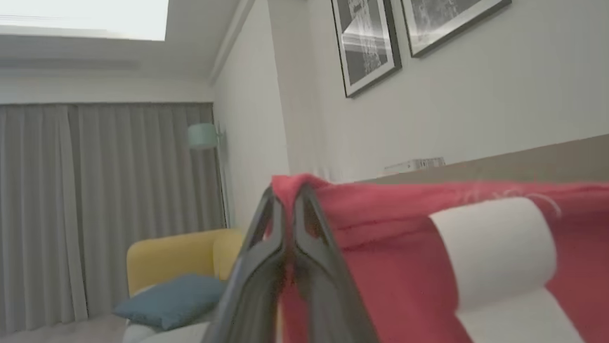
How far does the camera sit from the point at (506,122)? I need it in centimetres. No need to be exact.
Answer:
114 cm
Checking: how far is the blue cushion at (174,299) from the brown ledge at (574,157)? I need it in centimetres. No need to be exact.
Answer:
160 cm
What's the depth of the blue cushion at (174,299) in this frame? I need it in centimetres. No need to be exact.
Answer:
160 cm
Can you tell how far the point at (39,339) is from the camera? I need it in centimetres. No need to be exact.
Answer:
256 cm
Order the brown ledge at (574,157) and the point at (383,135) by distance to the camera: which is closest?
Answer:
the brown ledge at (574,157)
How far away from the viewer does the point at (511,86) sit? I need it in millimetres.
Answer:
1119 mm
